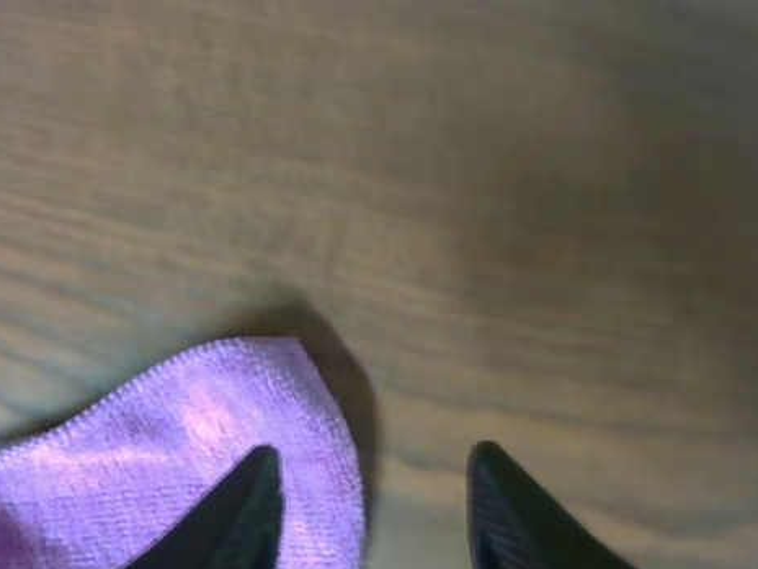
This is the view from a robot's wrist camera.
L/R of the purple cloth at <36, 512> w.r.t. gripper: left
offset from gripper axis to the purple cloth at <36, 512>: 12.3 cm to the left / 8.4 cm down
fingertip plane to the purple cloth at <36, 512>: 7.1 cm
